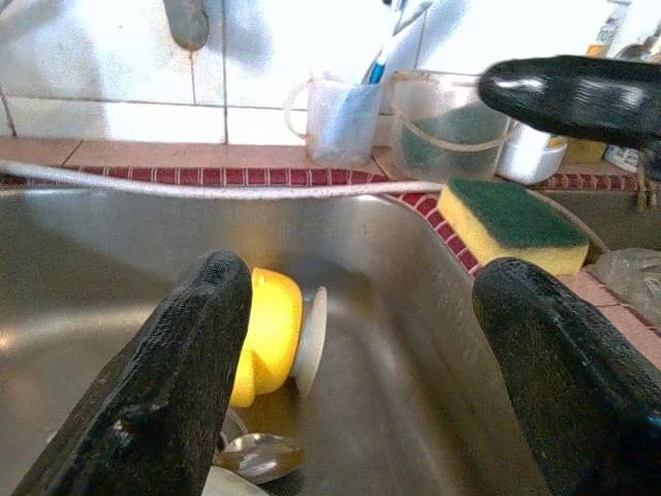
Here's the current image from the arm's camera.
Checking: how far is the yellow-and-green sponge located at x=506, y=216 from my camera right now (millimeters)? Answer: 295 mm.
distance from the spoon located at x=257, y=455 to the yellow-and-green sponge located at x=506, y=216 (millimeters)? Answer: 249 mm.
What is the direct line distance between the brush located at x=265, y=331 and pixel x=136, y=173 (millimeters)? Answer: 174 mm.
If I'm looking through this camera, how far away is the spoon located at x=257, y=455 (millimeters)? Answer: 304 mm.
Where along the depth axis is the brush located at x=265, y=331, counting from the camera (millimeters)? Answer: 308 mm.
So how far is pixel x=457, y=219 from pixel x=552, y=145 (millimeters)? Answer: 161 mm.
